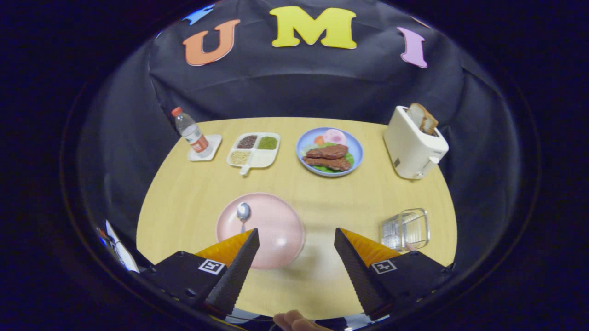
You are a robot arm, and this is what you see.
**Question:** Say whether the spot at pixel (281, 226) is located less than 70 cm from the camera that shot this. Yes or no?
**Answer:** yes

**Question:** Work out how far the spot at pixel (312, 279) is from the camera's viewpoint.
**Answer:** Looks like 22.7 cm.

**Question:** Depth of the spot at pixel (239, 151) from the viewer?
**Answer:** Looks like 44.3 cm.

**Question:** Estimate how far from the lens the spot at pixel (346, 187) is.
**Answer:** About 37.6 cm.

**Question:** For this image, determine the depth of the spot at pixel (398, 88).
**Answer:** Roughly 47.1 cm from the viewpoint.

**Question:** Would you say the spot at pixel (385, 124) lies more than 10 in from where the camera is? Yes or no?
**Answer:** yes

